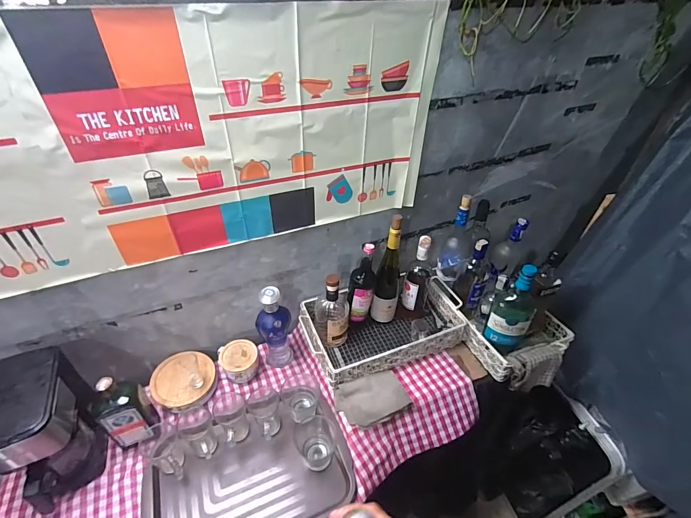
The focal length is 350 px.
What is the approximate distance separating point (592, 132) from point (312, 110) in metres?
0.905

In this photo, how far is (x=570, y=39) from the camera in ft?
2.791

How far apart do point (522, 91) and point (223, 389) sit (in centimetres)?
107.2

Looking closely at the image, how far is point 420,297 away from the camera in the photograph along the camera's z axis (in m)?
0.993

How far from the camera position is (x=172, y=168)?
2.131 feet

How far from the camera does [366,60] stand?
2.231 ft

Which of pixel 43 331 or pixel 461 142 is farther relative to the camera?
pixel 461 142

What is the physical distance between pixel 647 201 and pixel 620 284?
0.685ft

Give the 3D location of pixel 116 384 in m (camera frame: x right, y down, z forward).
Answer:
(-0.469, 0.258, 0.697)

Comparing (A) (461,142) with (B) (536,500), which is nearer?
(A) (461,142)

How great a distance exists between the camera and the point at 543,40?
2.677ft

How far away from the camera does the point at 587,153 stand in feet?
3.700

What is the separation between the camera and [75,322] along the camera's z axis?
74.3 cm

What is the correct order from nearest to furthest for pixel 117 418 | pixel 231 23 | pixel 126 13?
pixel 126 13, pixel 231 23, pixel 117 418

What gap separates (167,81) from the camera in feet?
1.865

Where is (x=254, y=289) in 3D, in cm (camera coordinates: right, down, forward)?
(-23.8, 8.1, 90.5)

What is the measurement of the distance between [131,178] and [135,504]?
26.10 inches

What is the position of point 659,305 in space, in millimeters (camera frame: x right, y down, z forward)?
(721, 107, 819)

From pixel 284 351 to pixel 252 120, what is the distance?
62.4cm

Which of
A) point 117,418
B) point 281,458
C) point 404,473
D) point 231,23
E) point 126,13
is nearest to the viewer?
point 126,13

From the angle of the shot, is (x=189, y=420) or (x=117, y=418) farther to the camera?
(x=189, y=420)

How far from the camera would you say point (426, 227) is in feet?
3.338

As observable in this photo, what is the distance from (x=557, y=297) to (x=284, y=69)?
97.6 centimetres
